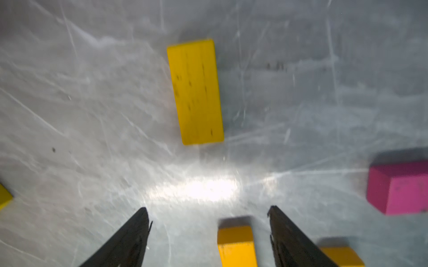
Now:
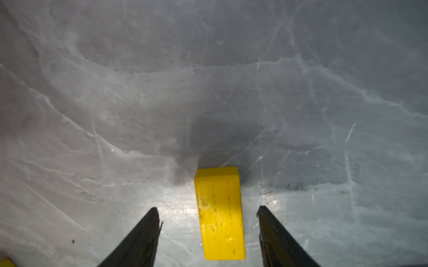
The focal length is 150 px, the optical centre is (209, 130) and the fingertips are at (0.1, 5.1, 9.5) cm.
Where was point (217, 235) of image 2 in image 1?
[193, 114]
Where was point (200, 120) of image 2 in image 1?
out of view
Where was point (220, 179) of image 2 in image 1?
[194, 45]
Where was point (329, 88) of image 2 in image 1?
out of view
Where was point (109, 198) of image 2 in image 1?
[85, 96]
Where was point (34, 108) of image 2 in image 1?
out of view
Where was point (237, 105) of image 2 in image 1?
out of view
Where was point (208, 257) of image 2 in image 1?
[186, 140]
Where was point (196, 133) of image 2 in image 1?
[170, 8]
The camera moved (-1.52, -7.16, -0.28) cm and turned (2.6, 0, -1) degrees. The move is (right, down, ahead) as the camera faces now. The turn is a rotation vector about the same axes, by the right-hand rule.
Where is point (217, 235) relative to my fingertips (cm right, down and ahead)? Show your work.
Match in image 1: (193, 114)
Lens distortion: small
Corrected for the turn = (193, 114) rotated by (-2.6, 0, 1) degrees = (193, 121)
Disparity in y = 121 − 235 = -114 px
Pixels from centre = 121 − 130 = -9 px
Depth = (focal length × move down − pixels from centre × move ahead) ÷ disparity = (150 × (-7.16) − (-9) × (-0.28)) ÷ (-114) = (-1074 − 2.52) ÷ (-114) = -1076.52 ÷ (-114) = 9.4 cm
Right of the camera ≈ 0.5 cm
Down from the camera ≈ 6.1 cm
From the fingertips = (right, down, depth) − fingertips = (0.5, 6.1, 9.4) − (0.1, 5.1, 9.5) = (0.4, 1.0, -0.1) cm
Between the fingers? yes
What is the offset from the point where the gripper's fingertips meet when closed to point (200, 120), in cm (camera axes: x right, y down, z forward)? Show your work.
Match in image 1: out of view, so can't triangulate
Estimated depth ≈ 10.2 cm
Right of the camera = (x − centre x) × depth ÷ focal length = (200 − 209) × 10.2 ÷ 150 = -0.6 cm
Down from the camera = (y − centre y) × depth ÷ focal length = (120 − 130) × 10.2 ÷ 150 = -0.7 cm
From the fingertips = (right, down, depth) − fingertips = (-0.6, -0.7, 10.2) − (0.1, 5.1, 9.5) = (-0.7, -5.8, 0.7) cm
Between the fingers? no
